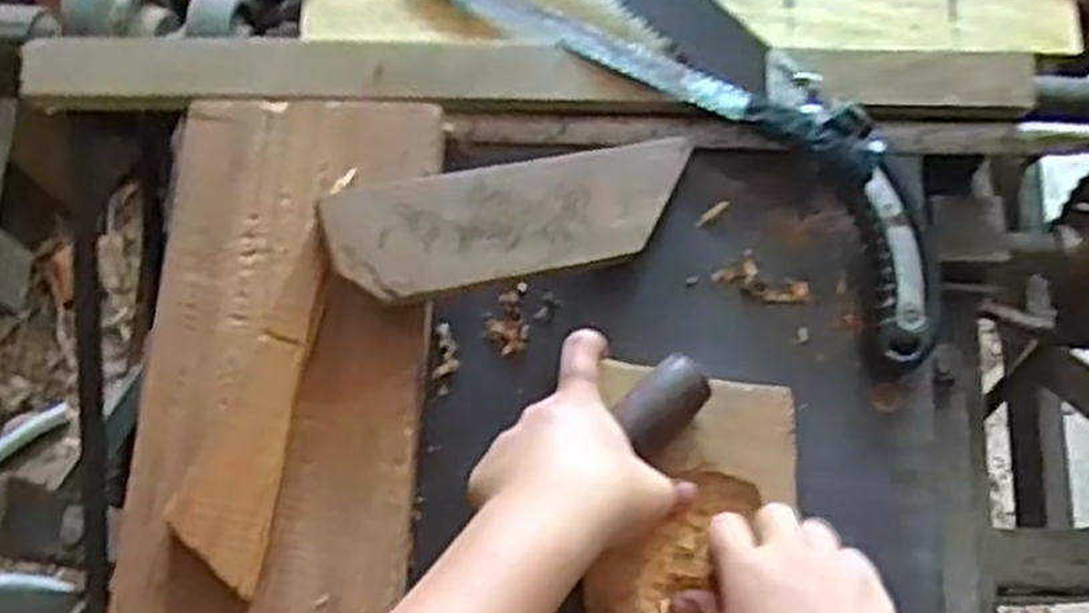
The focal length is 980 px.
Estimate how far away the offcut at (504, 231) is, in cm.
52.5
